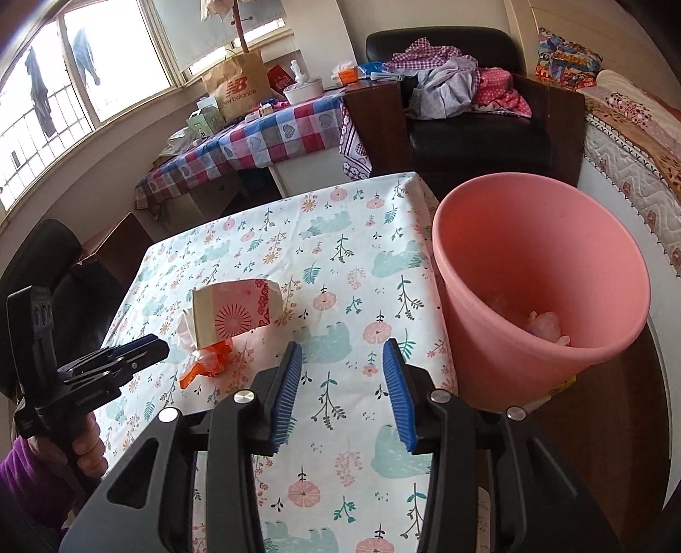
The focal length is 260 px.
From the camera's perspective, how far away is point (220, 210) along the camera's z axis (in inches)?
55.54

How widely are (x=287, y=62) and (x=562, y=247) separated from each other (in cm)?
170.9

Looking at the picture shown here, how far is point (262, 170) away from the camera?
1.55m

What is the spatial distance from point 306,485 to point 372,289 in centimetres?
17.1

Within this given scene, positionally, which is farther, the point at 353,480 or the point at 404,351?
the point at 404,351

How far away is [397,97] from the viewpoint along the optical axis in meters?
0.68

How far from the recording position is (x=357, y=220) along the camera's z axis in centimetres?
30.6

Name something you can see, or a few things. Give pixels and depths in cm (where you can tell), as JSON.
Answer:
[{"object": "pink bin", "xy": [541, 264], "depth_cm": 27.1}, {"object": "bed", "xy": [629, 141]}, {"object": "paper bag", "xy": [238, 85], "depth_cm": 98.6}, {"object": "orange scrap", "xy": [204, 365], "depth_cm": 19.3}, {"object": "floral tablecloth", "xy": [340, 255], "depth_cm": 27.7}]

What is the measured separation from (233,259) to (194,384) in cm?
17.5

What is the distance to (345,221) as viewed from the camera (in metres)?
0.31

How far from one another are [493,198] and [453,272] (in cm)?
14.8

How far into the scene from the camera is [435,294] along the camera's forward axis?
0.20 m

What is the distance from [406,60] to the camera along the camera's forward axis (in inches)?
34.12

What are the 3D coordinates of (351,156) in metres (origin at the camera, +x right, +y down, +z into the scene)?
(0.034, -0.443, 0.863)

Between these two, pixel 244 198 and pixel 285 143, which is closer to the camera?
pixel 285 143

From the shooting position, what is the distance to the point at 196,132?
1136 mm

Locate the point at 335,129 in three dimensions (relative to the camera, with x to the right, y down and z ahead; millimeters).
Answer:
(-23, -555, 849)

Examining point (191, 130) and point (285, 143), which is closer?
point (285, 143)
